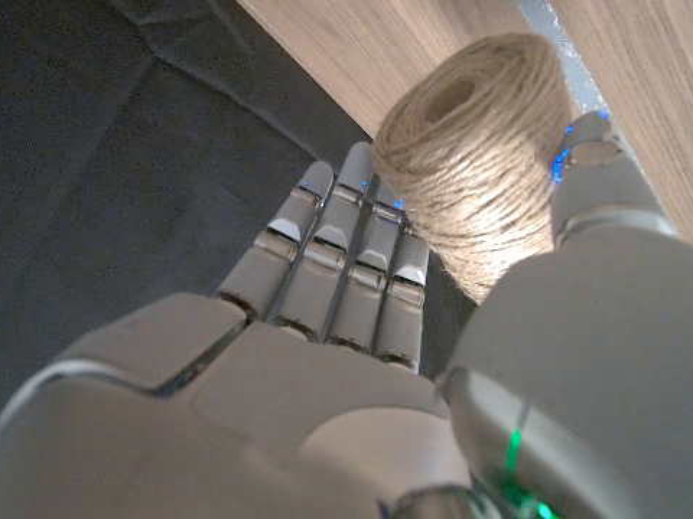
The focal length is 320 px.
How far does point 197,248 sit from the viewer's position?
383 millimetres

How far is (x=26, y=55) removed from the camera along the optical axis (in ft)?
1.098

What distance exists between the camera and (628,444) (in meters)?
0.036

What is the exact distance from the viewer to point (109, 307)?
35.3 cm

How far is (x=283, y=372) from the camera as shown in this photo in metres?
0.066

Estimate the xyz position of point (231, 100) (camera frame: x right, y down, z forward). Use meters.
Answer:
(-0.135, -0.175, 0.397)

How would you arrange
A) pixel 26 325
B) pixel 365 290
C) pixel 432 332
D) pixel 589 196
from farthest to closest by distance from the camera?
1. pixel 432 332
2. pixel 26 325
3. pixel 365 290
4. pixel 589 196

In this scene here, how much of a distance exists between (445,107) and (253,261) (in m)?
0.084

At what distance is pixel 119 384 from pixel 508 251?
0.116m

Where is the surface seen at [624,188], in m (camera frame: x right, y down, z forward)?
(0.067, -0.016, 0.073)

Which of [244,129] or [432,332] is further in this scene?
[432,332]

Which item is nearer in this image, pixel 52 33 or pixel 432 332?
pixel 52 33

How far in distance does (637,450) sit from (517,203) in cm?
8.4

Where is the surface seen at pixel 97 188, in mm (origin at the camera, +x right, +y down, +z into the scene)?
(-257, -68, 352)

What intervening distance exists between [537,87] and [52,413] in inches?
5.25

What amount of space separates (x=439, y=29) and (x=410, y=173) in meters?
0.239

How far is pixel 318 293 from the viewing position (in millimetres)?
107

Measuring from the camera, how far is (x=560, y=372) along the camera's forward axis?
1.65 inches

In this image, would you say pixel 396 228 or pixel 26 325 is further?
pixel 26 325

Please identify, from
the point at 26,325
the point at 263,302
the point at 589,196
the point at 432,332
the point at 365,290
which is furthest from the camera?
the point at 432,332

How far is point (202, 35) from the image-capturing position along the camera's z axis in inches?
15.27

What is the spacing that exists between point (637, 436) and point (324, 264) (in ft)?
0.299

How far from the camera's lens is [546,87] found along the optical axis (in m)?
0.098
